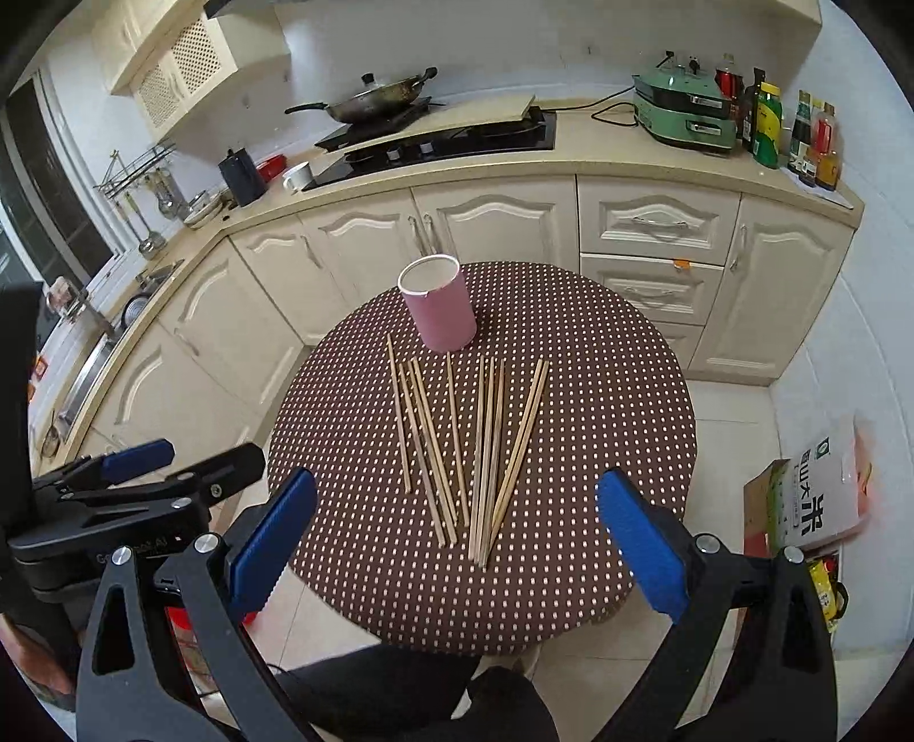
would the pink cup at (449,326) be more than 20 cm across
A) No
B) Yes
A
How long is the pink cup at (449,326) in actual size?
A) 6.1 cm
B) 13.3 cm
B
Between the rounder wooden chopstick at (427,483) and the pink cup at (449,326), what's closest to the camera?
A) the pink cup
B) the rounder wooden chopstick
B
